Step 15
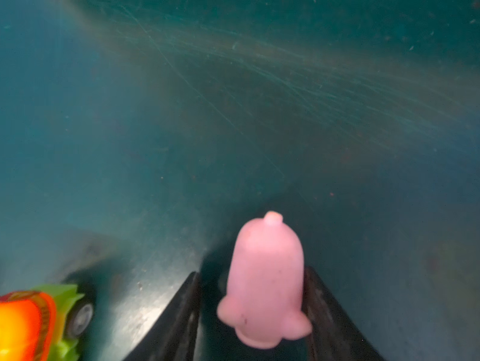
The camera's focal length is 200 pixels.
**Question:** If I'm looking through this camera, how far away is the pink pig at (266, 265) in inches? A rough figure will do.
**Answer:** Roughly 3 inches.

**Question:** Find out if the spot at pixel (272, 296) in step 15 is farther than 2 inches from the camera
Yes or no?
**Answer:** yes

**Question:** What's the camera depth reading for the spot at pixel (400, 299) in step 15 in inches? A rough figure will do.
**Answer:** Its depth is about 4 inches.

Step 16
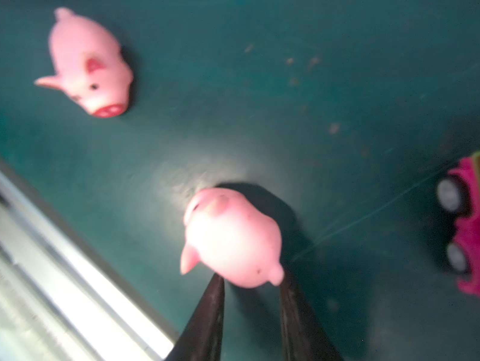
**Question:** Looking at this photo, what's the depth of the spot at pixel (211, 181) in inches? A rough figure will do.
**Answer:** 4 inches.

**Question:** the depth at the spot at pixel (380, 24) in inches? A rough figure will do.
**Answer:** About 3 inches.

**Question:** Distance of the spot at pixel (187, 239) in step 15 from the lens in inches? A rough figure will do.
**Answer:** I'd say 4 inches.

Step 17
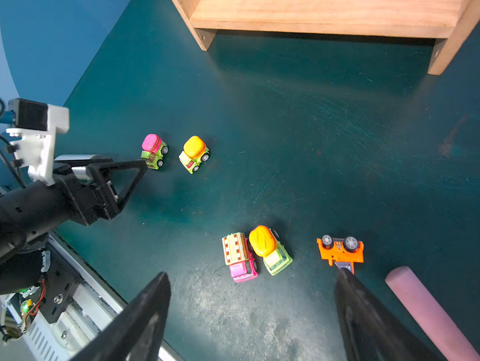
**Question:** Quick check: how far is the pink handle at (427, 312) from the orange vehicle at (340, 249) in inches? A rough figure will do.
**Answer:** Approximately 3 inches.

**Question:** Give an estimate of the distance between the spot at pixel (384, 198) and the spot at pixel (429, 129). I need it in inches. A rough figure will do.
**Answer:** approx 4 inches

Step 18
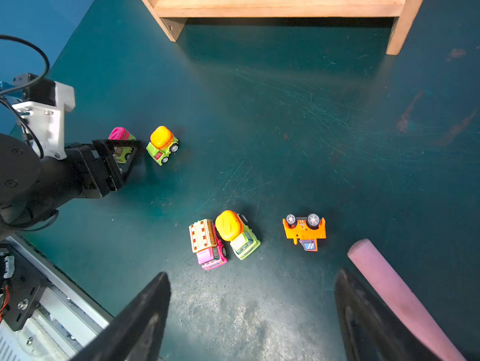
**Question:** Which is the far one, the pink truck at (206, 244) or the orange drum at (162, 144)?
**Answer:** That would be the orange drum.

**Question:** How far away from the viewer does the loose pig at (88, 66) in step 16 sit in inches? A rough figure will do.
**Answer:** About 4 inches from the camera.

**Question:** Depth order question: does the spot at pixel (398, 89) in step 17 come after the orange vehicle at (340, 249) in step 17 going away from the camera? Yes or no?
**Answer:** yes

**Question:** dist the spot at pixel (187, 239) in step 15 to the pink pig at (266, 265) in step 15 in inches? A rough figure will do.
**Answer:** 2 inches

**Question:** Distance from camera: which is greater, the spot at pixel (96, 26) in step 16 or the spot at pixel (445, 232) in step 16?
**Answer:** The spot at pixel (96, 26) in step 16 is the farther one.

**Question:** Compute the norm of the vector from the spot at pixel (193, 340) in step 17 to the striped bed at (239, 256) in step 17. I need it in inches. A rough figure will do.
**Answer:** It comes to 5 inches.

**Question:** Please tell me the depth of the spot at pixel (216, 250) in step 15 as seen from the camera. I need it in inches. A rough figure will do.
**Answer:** About 4 inches.

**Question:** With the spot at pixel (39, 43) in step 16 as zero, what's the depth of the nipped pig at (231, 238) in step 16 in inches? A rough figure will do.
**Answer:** Just about -2 inches.

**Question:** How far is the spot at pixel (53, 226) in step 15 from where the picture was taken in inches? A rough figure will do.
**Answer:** Maybe 4 inches.

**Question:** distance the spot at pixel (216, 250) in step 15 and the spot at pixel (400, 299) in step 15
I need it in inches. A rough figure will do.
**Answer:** I get 3 inches.

